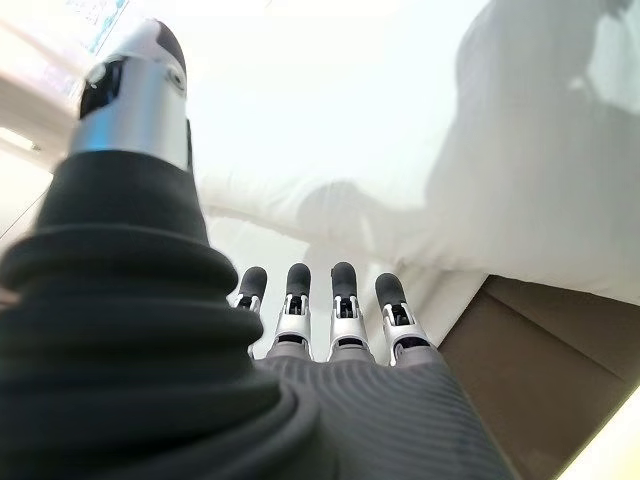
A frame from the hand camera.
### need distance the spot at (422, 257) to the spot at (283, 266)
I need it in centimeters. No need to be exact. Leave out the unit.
20

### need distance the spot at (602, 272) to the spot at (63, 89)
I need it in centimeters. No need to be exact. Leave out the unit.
225

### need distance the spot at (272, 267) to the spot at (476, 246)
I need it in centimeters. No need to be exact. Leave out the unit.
28

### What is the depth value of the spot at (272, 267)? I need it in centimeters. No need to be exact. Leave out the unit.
49

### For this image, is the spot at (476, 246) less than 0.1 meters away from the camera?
no

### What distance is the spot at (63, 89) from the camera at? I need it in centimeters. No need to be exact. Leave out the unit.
173

